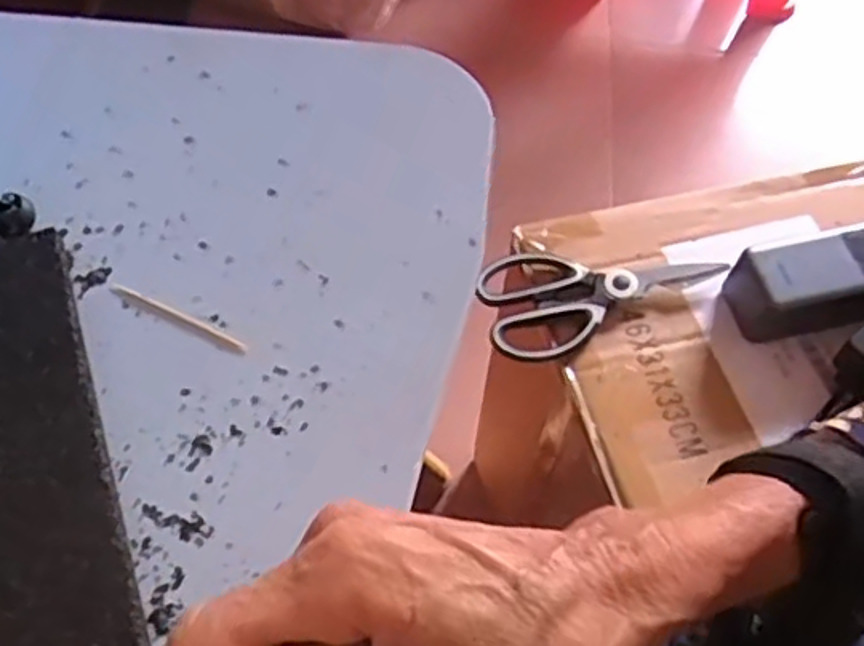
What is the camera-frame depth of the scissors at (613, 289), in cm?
64.6
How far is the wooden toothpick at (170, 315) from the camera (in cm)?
34.7
